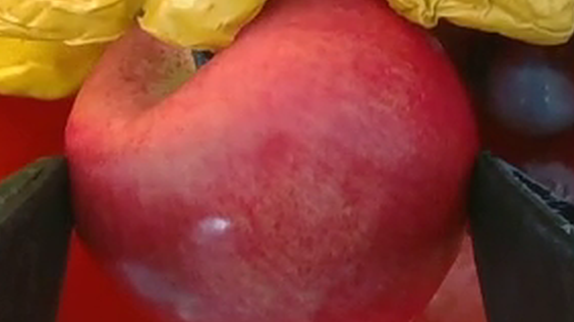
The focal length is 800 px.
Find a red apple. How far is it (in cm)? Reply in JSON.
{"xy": [269, 196], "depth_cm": 11.7}
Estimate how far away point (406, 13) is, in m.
0.131
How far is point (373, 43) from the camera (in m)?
0.127
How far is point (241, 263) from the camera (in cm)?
11.8
